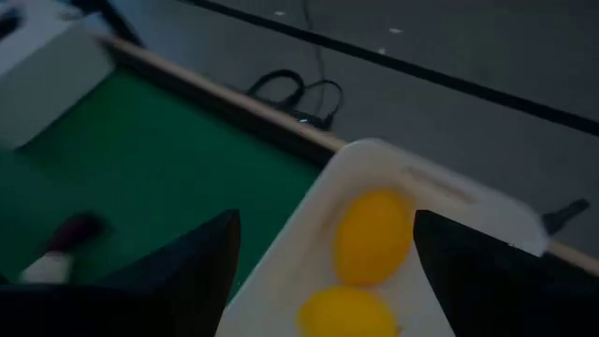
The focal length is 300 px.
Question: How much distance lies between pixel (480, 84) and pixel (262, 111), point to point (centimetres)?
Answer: 133.3 cm

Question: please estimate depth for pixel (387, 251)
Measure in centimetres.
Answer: 22.9 cm

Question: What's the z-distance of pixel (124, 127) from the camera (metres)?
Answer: 0.387 m

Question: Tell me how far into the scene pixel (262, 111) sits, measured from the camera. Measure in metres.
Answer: 0.345 m

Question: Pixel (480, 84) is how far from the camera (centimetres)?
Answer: 133.7 cm

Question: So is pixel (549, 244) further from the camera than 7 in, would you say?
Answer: Yes

